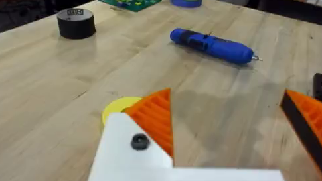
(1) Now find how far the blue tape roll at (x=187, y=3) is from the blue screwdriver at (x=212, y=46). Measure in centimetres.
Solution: 34.4 centimetres
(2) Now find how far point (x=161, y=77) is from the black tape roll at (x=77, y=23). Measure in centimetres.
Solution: 24.6 centimetres
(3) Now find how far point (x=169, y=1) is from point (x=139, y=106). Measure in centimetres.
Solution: 77.9 centimetres
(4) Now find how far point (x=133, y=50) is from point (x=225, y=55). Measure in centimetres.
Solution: 21.5 centimetres
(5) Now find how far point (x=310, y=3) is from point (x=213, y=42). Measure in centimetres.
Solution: 140.0 centimetres
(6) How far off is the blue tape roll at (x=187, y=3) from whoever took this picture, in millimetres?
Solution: 830 millimetres
